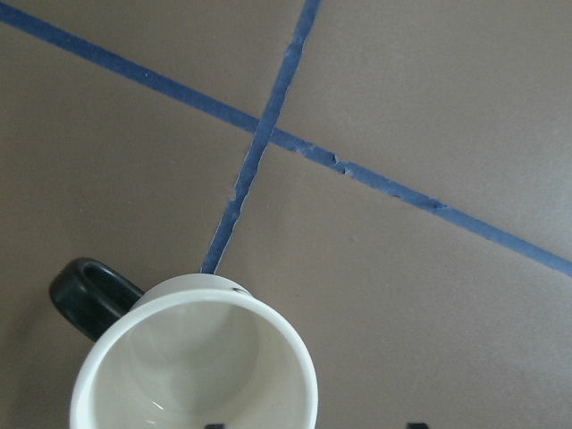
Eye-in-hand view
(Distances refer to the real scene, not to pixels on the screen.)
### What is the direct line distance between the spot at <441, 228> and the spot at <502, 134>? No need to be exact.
roughly 3 inches

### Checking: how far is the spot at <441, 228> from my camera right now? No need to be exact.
roughly 11 inches

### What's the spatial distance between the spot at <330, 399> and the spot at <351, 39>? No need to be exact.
roughly 9 inches

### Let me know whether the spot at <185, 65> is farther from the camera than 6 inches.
yep

